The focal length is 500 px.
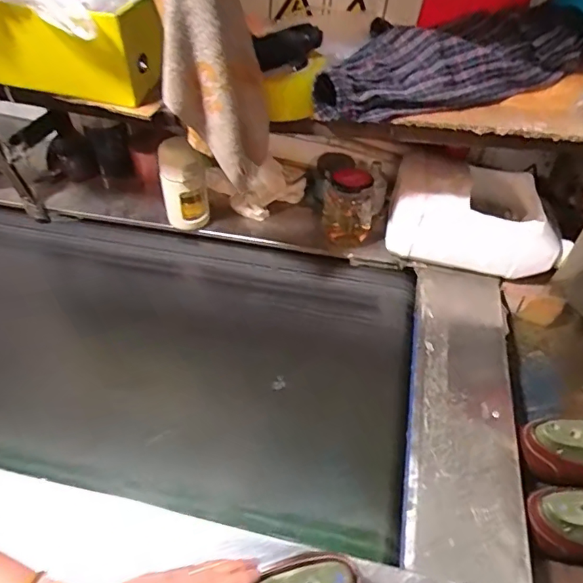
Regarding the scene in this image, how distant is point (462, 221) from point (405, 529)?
46.7cm

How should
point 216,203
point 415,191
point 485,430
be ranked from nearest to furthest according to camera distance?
point 485,430 → point 415,191 → point 216,203

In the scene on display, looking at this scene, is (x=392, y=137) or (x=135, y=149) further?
(x=135, y=149)

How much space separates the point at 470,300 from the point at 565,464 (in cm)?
28.7

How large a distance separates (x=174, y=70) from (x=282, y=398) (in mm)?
431

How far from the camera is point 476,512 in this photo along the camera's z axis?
1.812 ft

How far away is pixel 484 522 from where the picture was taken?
544 millimetres

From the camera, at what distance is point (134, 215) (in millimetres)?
927

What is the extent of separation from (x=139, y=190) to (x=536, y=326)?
2.530ft

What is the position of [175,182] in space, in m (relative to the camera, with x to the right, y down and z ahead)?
(-0.189, -0.178, 0.812)

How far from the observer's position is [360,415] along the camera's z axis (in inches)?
26.08

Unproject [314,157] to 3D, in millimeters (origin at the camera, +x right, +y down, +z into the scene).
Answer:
(45, -263, 981)

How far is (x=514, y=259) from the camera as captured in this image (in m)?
0.806

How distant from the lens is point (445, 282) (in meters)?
0.831

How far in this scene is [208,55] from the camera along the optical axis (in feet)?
1.758

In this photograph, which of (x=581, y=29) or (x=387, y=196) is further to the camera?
(x=387, y=196)

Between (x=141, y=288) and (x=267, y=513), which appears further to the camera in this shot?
(x=141, y=288)

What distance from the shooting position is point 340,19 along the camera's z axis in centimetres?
83.0

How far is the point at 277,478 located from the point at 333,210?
0.452 meters

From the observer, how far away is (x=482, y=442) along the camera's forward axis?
0.619 metres

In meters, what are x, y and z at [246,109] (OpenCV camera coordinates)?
(-0.055, -0.221, 0.605)

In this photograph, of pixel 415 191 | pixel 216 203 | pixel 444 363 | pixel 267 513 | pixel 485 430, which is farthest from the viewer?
pixel 216 203

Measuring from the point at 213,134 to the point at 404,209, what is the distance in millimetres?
346
